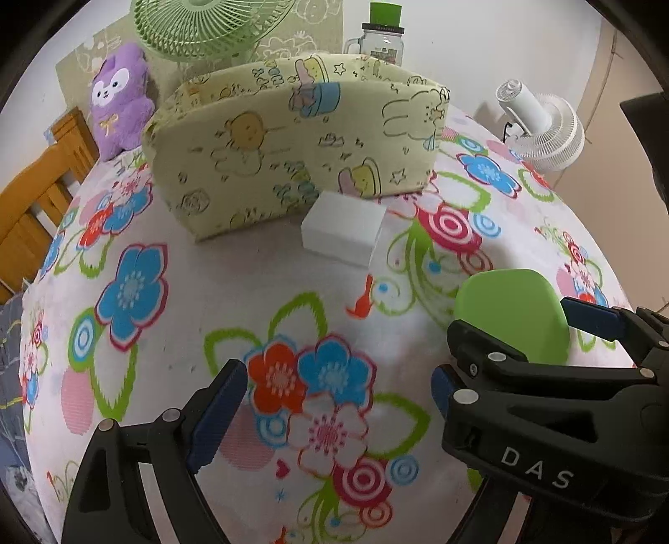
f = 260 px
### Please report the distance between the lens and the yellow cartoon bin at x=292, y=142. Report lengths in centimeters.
12.7

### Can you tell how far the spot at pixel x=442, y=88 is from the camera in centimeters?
11.9

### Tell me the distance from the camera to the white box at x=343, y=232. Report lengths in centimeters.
14.8

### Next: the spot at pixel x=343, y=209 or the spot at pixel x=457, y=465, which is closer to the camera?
spot at pixel x=457, y=465

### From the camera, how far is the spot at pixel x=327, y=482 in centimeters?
10.3

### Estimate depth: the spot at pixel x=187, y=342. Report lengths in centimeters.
13.6

